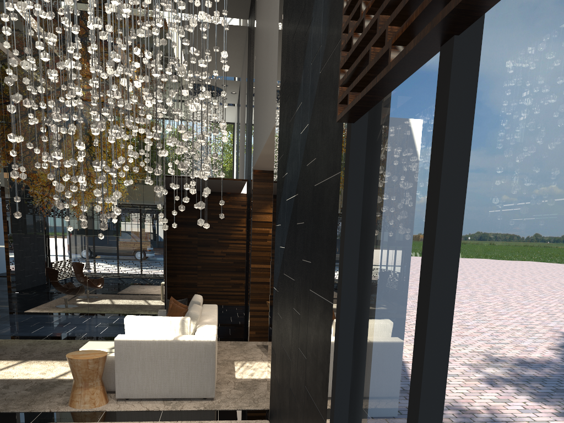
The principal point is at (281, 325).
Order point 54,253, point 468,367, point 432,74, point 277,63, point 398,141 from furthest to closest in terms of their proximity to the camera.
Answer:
point 54,253 → point 277,63 → point 398,141 → point 432,74 → point 468,367

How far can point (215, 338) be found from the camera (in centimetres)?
504

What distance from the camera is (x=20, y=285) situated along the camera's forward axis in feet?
28.5

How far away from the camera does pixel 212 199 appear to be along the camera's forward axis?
1167 centimetres

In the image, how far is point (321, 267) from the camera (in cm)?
232

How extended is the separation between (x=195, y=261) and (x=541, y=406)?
11580mm

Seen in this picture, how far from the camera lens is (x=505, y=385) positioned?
82 centimetres

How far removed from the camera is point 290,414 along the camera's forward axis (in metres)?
3.26

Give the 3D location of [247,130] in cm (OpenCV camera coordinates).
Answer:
(-64, -357, 870)

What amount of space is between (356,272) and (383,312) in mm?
315

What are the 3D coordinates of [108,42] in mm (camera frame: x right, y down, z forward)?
(-1013, -1655, 2778)

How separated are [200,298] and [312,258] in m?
4.58

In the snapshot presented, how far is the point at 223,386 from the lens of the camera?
5.58 metres

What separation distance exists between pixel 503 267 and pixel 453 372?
27 cm

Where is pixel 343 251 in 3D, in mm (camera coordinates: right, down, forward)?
(219, -264, 1691)

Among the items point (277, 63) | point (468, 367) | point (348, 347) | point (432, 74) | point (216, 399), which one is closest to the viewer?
point (468, 367)

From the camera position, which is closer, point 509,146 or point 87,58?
point 509,146

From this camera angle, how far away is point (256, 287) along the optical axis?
788 centimetres

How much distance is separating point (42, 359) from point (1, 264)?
12913mm

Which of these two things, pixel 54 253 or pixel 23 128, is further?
pixel 54 253

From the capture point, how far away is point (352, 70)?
4.64ft

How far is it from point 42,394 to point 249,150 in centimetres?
552

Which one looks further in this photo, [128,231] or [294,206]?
[128,231]
